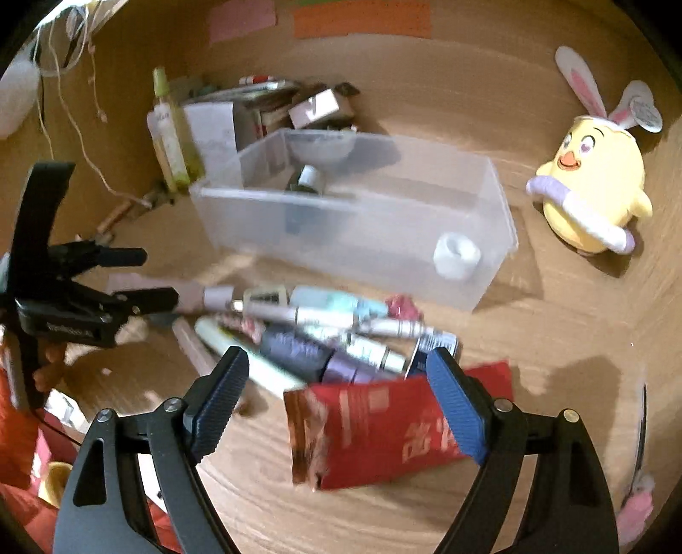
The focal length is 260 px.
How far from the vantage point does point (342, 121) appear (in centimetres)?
34.0

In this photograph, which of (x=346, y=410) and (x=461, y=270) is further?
(x=461, y=270)

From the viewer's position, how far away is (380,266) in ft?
0.635

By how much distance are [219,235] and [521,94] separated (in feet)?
1.412

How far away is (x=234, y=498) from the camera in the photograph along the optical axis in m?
0.109

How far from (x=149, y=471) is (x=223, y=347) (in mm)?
115

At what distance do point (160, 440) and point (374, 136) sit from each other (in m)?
0.309

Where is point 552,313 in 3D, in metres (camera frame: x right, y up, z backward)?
(0.198, -0.028, -0.180)

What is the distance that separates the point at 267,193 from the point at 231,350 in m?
0.123

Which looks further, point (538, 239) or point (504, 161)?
point (504, 161)

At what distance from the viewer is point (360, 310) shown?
0.183 meters

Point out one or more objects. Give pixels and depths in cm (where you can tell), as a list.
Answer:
- white cap [456, 255]: 15.7 cm
- clear plastic bin [383, 255]
- red packet [396, 430]: 11.5 cm
- dark bottle [298, 213]: 18.2 cm
- green spray bottle [170, 136]: 28.2 cm
- pink tube [200, 296]: 18.8 cm

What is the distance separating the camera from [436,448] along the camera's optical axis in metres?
0.113

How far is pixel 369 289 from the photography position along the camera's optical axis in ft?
0.695

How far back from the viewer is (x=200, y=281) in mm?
230

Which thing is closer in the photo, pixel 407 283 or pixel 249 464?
pixel 249 464

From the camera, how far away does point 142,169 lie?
0.363 metres

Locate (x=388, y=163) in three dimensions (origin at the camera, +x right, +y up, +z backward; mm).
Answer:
(61, 138, -281)
